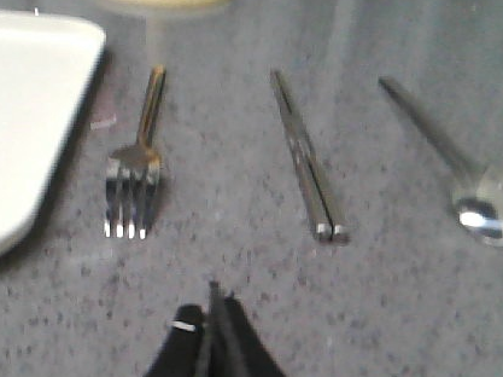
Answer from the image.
| the spoon at (490, 206) vs the silver fork at (134, 168) nearest fingers | The silver fork |
| the thin shiny metal utensil at (327, 222) horizontal offset from tool tip | Right: 5.1 cm |
| the thin shiny metal utensil at (327, 222) forward separation from fingertips along the approach axis | 13.8 cm |
